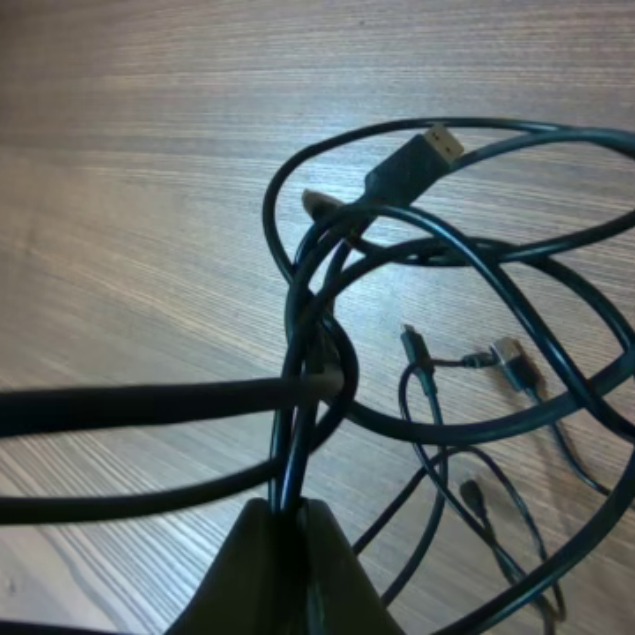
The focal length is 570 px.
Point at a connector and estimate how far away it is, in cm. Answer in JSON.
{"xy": [512, 358], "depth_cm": 29.3}
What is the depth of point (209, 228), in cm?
43.7
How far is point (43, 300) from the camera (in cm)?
55.4
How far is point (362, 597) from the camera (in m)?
0.06
